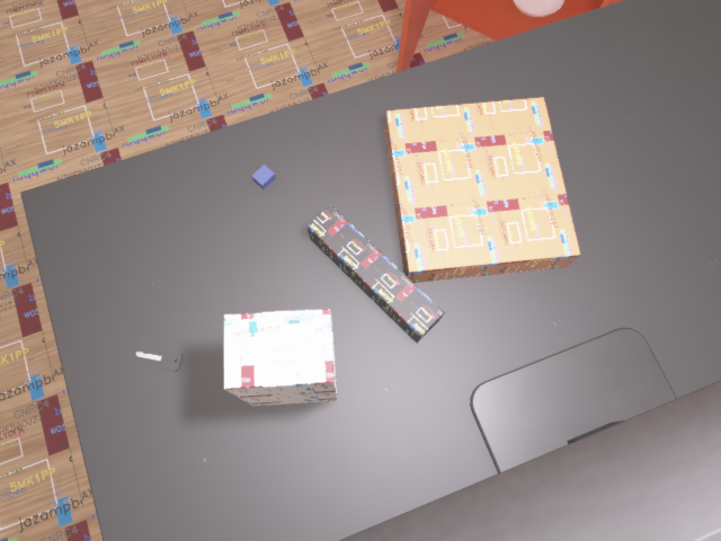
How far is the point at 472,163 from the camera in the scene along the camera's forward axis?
71.4 centimetres

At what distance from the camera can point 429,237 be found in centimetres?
68.5

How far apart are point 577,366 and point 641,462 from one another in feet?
1.246

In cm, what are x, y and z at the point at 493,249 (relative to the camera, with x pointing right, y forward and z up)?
(15.0, 68.3, 2.4)

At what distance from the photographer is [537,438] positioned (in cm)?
65.9

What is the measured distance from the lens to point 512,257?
0.680 m

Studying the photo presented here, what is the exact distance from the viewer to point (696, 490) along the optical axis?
0.733 feet

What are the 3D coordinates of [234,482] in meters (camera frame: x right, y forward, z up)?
(-0.135, 0.649, -0.228)

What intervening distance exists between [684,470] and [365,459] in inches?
17.14

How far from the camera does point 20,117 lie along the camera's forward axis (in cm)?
172.7

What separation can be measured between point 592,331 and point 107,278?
1.876 ft

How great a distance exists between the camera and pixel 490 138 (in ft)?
2.379

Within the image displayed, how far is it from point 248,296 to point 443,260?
9.08 inches

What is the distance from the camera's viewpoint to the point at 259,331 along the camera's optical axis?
20.77 inches

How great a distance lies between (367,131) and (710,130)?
17.61 inches

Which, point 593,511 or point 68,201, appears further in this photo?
point 68,201

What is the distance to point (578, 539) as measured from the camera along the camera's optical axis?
22.2cm

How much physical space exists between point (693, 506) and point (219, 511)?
1.760 feet

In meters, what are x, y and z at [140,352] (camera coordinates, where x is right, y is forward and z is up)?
(-0.250, 0.686, -0.093)

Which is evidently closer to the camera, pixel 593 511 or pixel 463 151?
pixel 593 511
